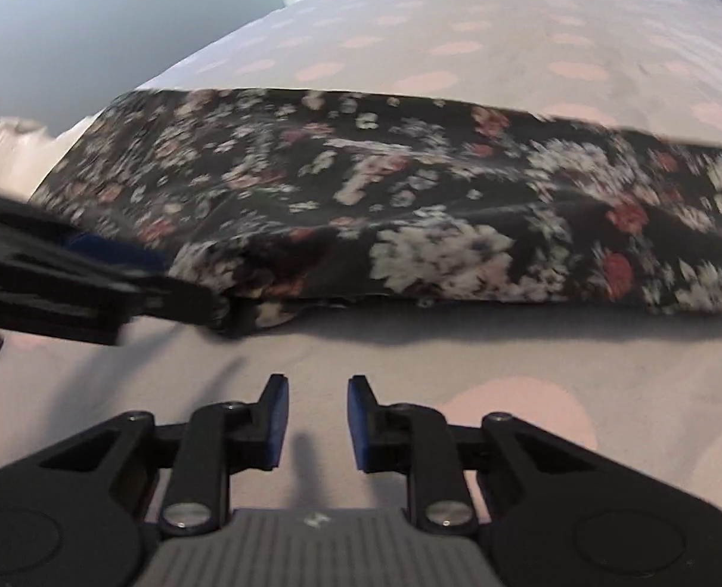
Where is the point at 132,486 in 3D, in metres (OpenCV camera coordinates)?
(-0.039, 0.034, 0.066)

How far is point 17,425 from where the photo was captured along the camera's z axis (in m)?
0.208

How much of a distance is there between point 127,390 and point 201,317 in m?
0.070

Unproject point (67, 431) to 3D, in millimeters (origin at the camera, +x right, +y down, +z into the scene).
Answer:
(-159, 78, 200)

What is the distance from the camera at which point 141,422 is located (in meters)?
0.081

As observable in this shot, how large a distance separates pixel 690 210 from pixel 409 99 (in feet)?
0.757

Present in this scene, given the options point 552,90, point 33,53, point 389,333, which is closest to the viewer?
point 389,333

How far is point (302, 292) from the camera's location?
0.701 feet

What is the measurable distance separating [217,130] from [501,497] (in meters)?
0.365

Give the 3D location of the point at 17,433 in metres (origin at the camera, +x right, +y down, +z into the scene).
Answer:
(-0.205, 0.088, 0.203)

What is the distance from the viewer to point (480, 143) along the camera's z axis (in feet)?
0.988

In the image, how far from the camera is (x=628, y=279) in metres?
0.174

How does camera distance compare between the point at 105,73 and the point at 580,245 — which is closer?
the point at 580,245

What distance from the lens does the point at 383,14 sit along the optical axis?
728mm

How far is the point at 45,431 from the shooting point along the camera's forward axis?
202 millimetres

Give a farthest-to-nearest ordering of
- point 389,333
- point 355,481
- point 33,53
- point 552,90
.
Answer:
point 33,53, point 552,90, point 389,333, point 355,481

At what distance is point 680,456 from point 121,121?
48.7 cm

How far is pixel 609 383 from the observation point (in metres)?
0.163

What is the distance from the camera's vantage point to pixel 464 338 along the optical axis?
0.644 ft

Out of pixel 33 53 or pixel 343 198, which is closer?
pixel 343 198

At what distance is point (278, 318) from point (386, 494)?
0.107 m

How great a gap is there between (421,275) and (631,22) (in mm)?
674

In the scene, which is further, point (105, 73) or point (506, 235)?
point (105, 73)
